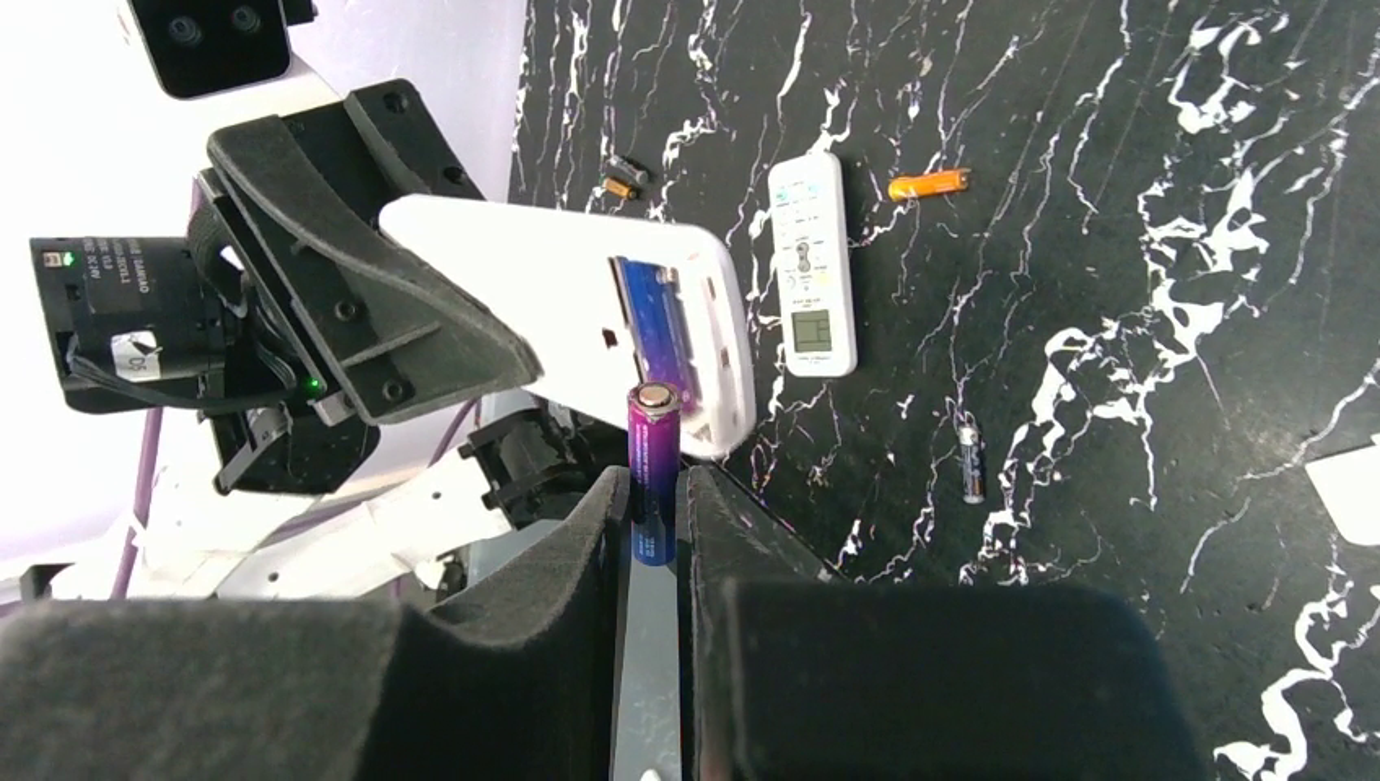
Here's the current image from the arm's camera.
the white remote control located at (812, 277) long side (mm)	131
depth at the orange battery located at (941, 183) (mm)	366
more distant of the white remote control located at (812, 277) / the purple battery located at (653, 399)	white remote control
